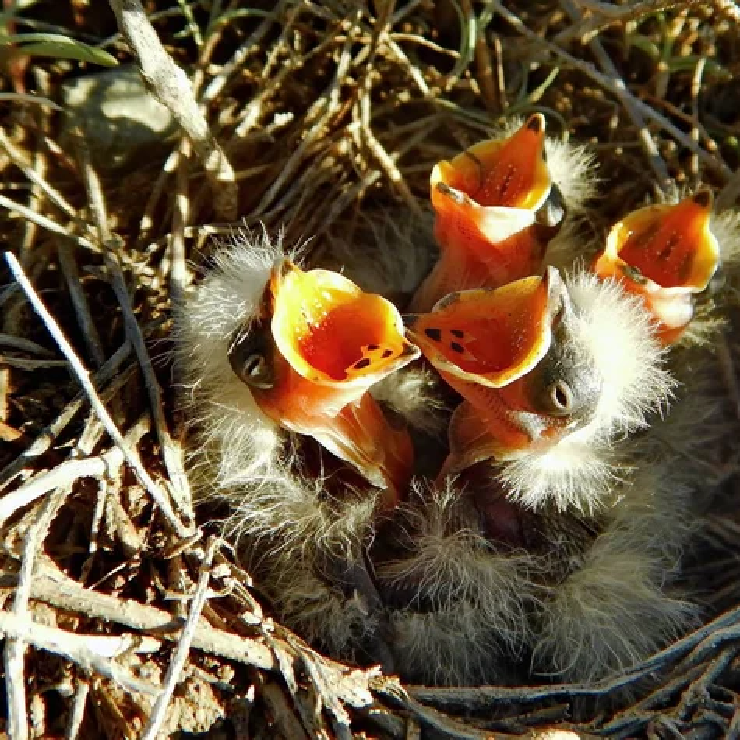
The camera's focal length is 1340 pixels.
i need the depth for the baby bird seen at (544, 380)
The baby bird seen at (544, 380) sits about 5.8 in away.
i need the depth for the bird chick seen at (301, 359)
The bird chick seen at (301, 359) sits about 5.8 in away.
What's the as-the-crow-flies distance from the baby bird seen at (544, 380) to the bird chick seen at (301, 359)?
I'd say 1.1 in.
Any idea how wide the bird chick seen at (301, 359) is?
1.2 in
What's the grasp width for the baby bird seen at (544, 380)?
About 1.2 in across.
